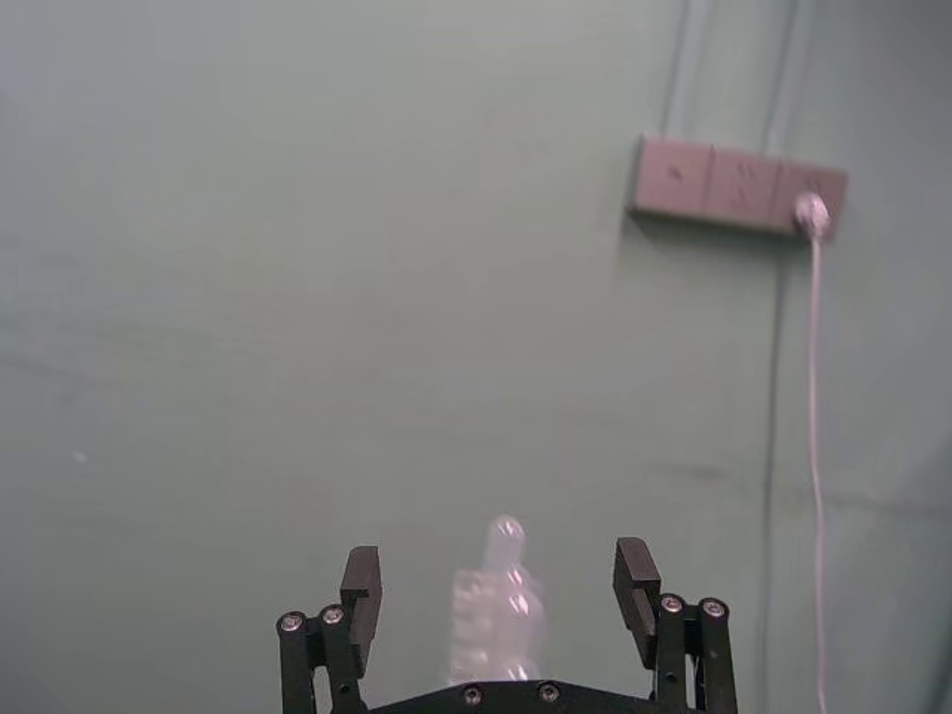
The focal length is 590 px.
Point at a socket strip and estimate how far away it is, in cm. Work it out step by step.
Pixel: (737, 185)
Edge pixels: (632, 172), (843, 208)
Size in pixels = sqrt((843 - 632)^2 + (208 - 172)^2) = 214 px
Actual size: about 26.0 cm
Distance = focal length * actual size / size in pixels = 590 * 26.0 / 214 = 71.7 cm
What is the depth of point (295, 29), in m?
0.681
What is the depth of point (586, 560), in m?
0.764
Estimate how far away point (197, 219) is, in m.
0.698
